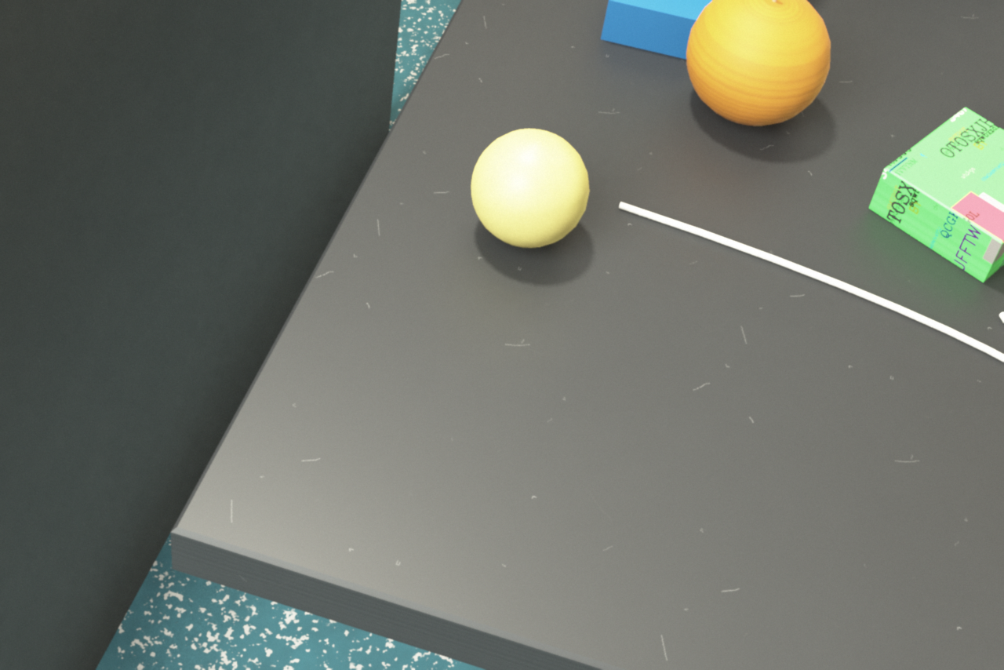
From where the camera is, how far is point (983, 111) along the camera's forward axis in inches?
35.82

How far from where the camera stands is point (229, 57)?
4.165 ft

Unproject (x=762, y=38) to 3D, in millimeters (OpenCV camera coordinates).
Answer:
(133, -151, 823)

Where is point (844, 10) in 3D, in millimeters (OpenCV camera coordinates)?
(205, -194, 962)

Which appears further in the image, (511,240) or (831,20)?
(831,20)

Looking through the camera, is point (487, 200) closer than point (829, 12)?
Yes

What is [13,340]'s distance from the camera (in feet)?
3.33

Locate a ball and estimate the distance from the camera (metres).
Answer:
[529,188], 0.745 metres

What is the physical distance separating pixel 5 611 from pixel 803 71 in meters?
0.68

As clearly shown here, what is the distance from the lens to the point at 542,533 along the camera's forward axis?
67.0 centimetres

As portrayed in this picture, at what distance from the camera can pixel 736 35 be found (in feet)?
2.71

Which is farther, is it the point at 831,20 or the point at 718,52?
the point at 831,20

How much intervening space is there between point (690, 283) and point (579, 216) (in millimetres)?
66

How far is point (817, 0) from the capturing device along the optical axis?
0.96 m

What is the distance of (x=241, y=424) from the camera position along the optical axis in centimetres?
68.9

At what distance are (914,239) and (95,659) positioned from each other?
2.822 feet

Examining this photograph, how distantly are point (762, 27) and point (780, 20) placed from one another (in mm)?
11

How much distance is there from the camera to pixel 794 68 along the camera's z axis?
2.713ft
